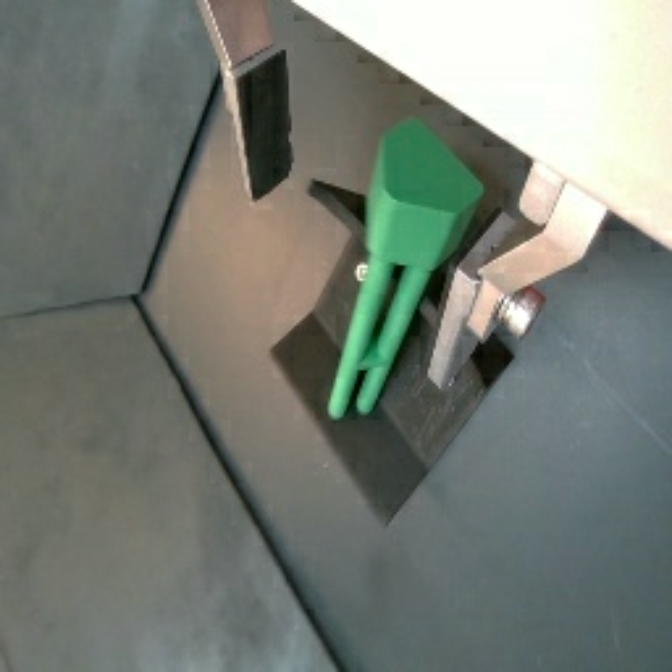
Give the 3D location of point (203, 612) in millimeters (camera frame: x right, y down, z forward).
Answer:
(-102, 170, 332)

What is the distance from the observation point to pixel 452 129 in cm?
25.0

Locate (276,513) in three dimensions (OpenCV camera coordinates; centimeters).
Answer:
(-4.5, 11.5, 35.4)

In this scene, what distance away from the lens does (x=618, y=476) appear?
218 mm

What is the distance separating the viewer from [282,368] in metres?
0.291

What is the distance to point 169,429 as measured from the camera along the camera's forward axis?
0.386 m

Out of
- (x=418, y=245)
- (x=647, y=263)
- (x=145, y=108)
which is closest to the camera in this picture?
(x=418, y=245)

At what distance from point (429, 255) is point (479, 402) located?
0.362ft

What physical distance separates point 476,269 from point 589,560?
8.12 inches

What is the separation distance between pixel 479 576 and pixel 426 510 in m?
0.044

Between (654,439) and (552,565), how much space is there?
7.8 centimetres

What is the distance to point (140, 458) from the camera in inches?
14.81

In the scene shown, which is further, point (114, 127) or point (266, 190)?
point (114, 127)

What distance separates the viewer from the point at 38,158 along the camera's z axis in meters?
0.363

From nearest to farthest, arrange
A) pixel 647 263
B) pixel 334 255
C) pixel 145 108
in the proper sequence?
pixel 647 263
pixel 334 255
pixel 145 108

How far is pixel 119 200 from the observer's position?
0.383 meters

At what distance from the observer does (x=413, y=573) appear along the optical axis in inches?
11.34

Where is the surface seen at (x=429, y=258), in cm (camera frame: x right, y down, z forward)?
(4.1, -2.4, 16.7)

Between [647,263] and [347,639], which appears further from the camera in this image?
[347,639]

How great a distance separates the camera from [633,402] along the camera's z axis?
8.35 inches

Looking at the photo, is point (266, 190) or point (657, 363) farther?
point (657, 363)

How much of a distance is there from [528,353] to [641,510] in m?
0.082

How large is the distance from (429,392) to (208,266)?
22.0cm
